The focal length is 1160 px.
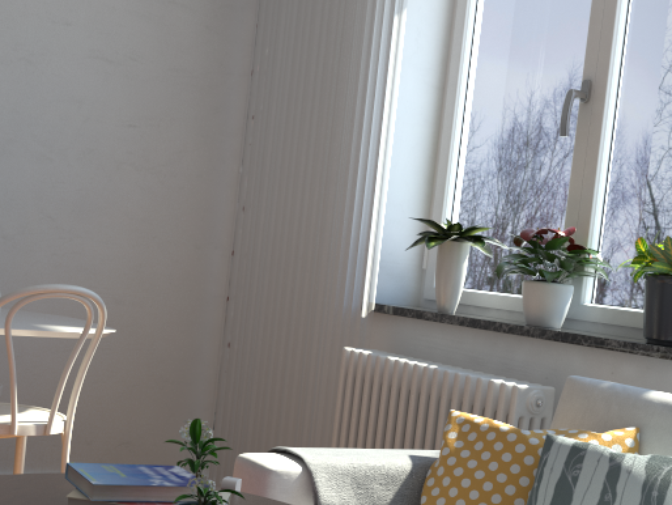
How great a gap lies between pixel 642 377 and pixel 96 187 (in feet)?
8.19

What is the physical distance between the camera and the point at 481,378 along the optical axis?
335 cm

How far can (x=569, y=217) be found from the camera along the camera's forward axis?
3.75 m

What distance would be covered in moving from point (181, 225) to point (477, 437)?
2.55 metres

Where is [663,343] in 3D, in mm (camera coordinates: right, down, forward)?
(855, 241, 3130)

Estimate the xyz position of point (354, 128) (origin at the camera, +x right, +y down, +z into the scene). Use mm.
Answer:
(66, -446, 4249)

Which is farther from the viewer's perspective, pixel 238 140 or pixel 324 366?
pixel 238 140

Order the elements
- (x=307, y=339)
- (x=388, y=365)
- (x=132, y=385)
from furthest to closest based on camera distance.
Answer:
(x=132, y=385), (x=307, y=339), (x=388, y=365)

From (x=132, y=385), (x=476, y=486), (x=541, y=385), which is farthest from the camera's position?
(x=132, y=385)

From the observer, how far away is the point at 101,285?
4.80 meters

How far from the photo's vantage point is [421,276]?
434cm

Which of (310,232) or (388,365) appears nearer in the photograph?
(388,365)

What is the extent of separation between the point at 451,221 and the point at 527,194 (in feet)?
1.29

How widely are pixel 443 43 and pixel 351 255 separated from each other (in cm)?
86

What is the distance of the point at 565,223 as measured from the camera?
376cm

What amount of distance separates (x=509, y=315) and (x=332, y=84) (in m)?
1.13

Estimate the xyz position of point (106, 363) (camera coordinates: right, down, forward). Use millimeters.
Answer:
(-971, 467, 4834)

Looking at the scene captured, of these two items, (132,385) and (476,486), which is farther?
(132,385)

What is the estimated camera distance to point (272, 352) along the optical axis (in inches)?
181

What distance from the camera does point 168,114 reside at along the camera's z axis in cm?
494

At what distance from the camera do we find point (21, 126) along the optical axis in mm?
4584

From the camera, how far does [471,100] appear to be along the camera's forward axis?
4266mm

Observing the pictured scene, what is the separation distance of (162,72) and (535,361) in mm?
2225
